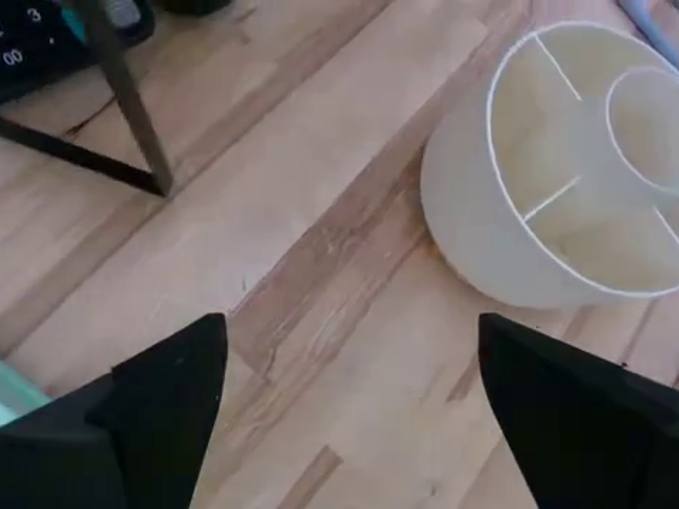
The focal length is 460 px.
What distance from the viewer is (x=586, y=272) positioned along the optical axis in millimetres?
287

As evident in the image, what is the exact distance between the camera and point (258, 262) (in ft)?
0.89

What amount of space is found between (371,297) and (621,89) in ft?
0.56

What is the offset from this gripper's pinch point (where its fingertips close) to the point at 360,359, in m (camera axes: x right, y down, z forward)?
(0.008, 0.044, 0.167)

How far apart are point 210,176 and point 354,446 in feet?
0.59

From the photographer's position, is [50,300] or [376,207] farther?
[376,207]

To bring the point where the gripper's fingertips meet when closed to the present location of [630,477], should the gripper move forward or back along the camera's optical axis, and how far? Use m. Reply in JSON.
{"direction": "back", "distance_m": 0.046}

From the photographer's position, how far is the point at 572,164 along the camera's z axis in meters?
0.23

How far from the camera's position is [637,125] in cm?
25.2

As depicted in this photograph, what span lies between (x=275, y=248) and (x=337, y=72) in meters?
0.13

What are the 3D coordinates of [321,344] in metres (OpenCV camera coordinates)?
(-0.011, 0.053, 0.272)

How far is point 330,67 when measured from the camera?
0.31 meters

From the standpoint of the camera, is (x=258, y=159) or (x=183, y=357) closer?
(x=183, y=357)

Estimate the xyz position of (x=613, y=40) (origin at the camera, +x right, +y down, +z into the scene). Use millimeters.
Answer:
(149, -117, 258)

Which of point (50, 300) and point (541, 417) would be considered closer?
point (541, 417)

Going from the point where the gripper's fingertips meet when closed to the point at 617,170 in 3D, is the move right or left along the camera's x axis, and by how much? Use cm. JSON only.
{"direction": "right", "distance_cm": 12.4}

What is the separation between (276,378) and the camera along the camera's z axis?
0.26 m

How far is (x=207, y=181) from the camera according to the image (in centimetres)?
27.1

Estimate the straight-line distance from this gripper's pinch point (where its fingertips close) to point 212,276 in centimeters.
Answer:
17.0

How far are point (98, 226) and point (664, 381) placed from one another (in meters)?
0.40

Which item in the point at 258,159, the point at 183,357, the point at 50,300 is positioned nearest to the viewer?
the point at 183,357

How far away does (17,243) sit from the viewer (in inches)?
9.16

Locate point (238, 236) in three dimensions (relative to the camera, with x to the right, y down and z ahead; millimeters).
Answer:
(-61, -10, 270)

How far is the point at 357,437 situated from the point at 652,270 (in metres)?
0.19

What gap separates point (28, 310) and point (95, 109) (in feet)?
0.39

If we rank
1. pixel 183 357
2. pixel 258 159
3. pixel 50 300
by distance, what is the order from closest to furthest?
pixel 183 357
pixel 50 300
pixel 258 159

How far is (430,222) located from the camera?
0.29 m
